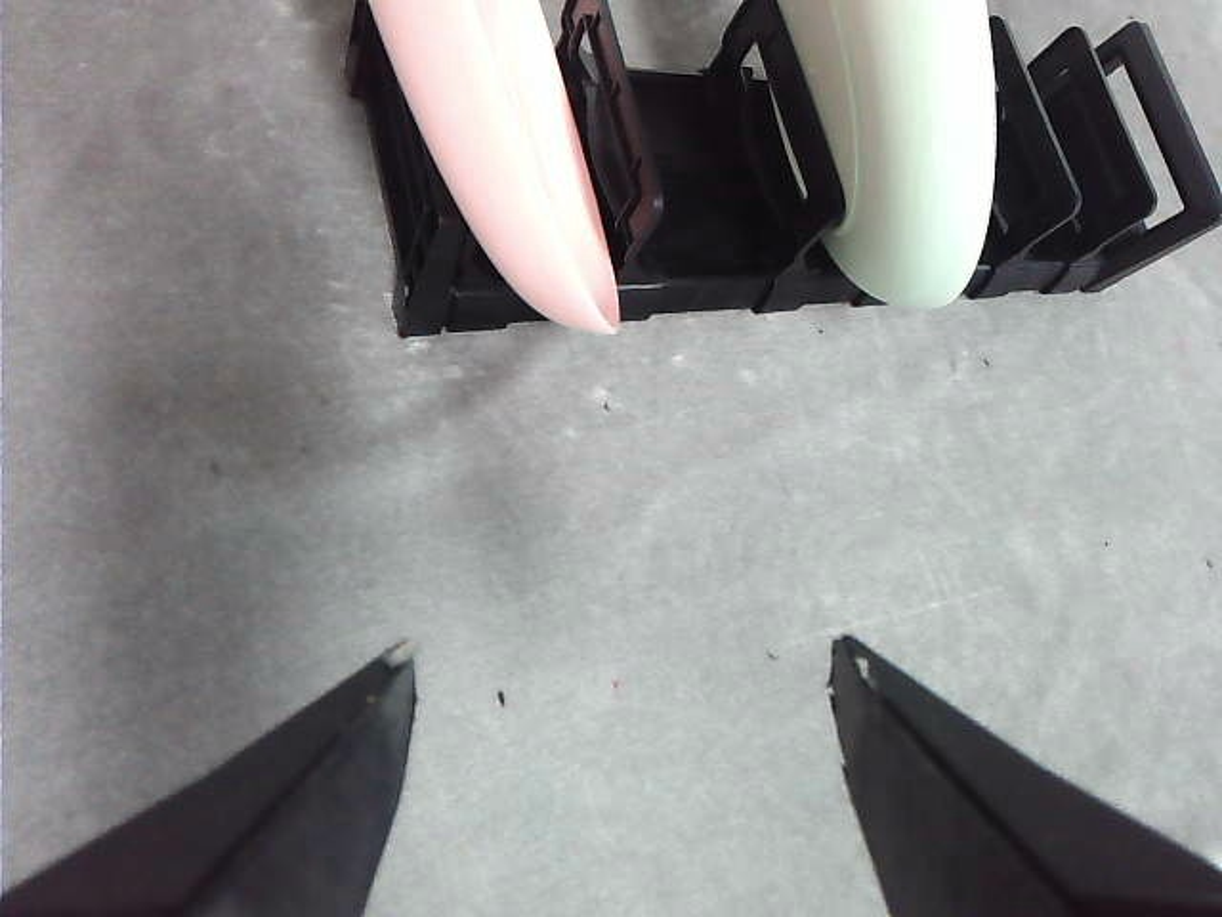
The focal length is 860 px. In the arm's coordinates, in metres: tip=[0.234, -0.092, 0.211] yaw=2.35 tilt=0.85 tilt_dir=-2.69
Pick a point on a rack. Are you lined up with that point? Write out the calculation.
Rack: at (688, 191)
Going straight down, the gripper lands at: (428, 777)
Offset right in the picture ~ 0.088 m
Offset up in the picture ~ 0.247 m
Picture right, in the arm's axes = (cos(yaw), sin(yaw)) = (cos(2.35), sin(2.35)) = (-0.703, 0.711)
Picture up, in the arm's axes = (-sin(yaw), cos(yaw)) = (-0.711, -0.703)
Move = offset right * picture right + offset up * picture up = 0.088 * (-0.703, 0.711) + 0.247 * (-0.711, -0.703) = (-0.237, -0.111) m
Target = tip + move = (0.234, -0.092) + (-0.237, -0.111) = (-0.003, -0.203) m
Distance to move = sqrt((-0.237)**2 + (-0.111)**2) = 0.262 m
Lined up (within 0.02 m)? 0.262 >= 0.02, so no
